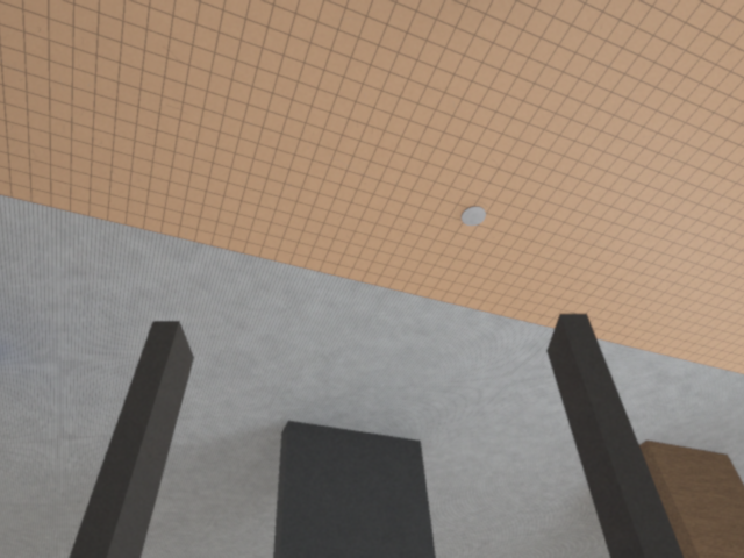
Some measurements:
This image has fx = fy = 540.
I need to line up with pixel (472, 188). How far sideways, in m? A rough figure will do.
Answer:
Approximately 0.09 metres to the right.
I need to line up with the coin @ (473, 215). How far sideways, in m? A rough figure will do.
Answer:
Approximately 0.09 metres to the right.
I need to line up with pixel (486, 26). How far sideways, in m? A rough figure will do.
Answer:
Approximately 0.08 metres to the right.
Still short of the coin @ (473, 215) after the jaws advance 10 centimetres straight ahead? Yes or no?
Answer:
yes
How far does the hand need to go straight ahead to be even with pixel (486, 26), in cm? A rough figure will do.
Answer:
Pixel (486, 26): 26 centimetres.
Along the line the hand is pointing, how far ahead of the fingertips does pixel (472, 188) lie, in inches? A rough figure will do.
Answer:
Pixel (472, 188) is 10 inches ahead.
